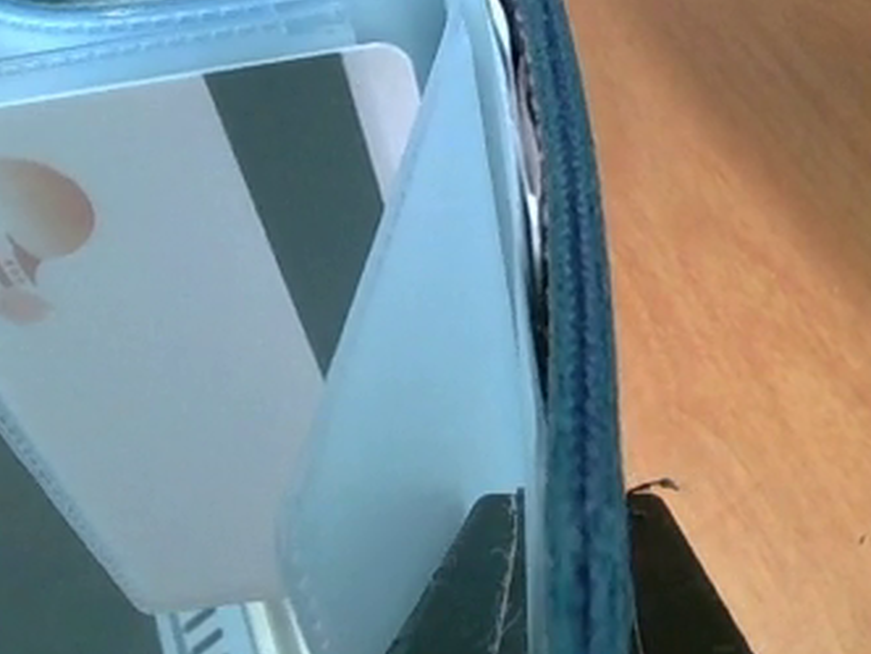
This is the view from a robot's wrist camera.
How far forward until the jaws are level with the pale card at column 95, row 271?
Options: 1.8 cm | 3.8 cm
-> 3.8 cm
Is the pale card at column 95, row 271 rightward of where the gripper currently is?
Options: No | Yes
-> No
